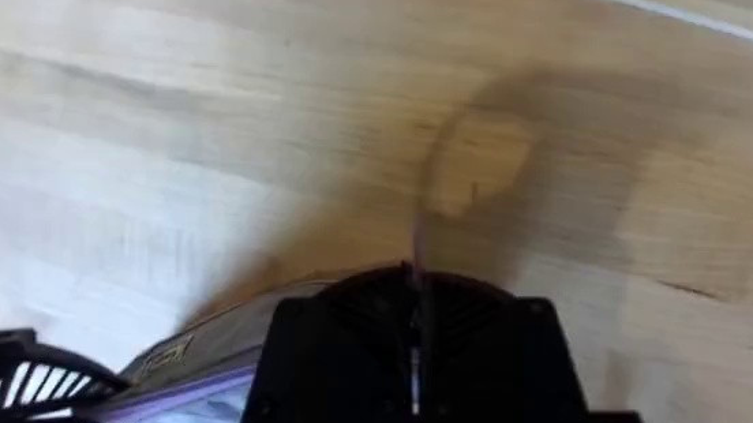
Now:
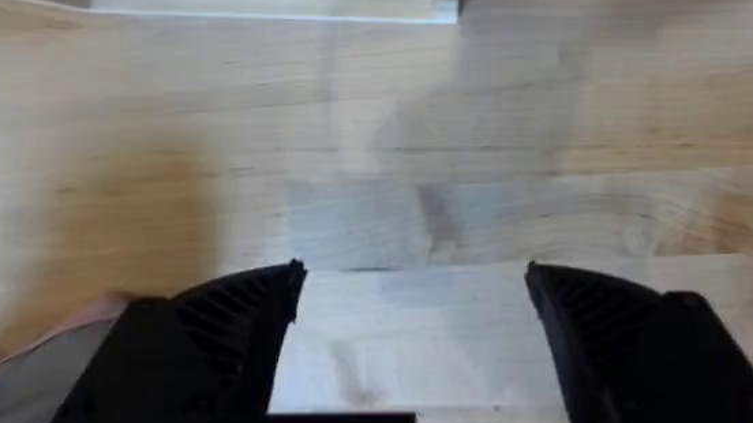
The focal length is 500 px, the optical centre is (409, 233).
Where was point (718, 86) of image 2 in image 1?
out of view
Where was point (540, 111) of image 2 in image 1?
out of view
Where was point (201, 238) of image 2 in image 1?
[530, 207]
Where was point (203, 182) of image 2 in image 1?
[560, 155]
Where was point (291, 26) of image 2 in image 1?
[723, 36]
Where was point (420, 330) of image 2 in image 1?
[717, 367]
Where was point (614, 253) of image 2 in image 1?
out of view
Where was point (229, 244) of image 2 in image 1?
[555, 222]
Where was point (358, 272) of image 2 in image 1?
[677, 288]
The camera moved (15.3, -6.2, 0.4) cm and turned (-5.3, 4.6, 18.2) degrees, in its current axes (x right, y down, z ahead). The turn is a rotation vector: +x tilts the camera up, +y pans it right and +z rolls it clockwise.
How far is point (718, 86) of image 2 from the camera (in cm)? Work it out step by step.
Match in image 1: out of view, so can't triangulate
Depth by eye ≈ 23.5 cm
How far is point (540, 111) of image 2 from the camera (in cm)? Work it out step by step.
Match in image 1: out of view, so can't triangulate
Depth by eye ≈ 24.6 cm
